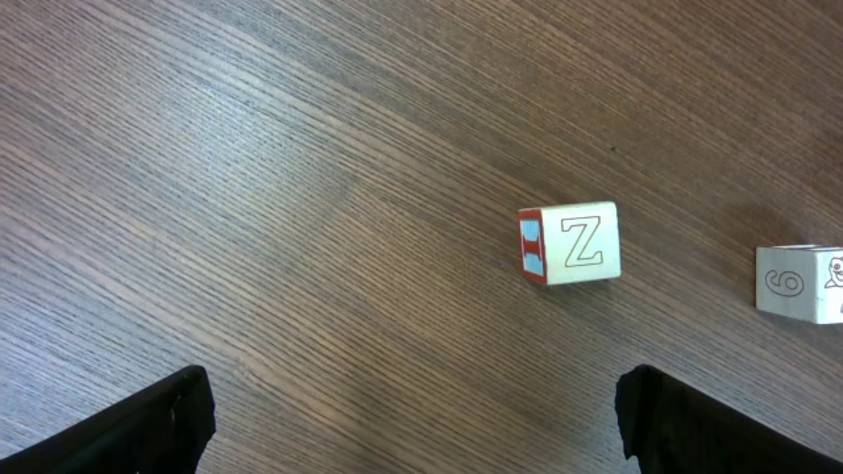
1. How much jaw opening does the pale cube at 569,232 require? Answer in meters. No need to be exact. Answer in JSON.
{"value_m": 0.04}
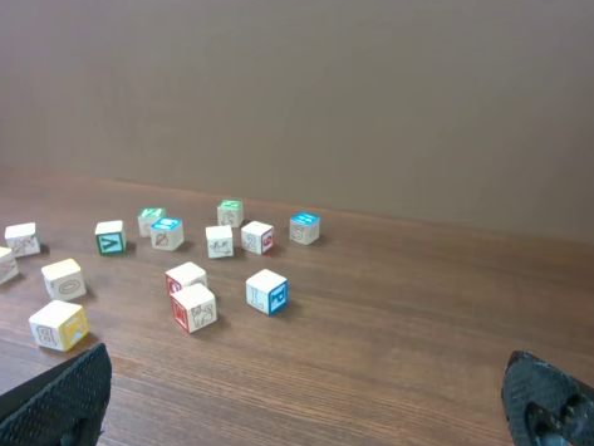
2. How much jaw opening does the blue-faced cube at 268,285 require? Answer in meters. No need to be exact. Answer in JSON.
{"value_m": 0.05}
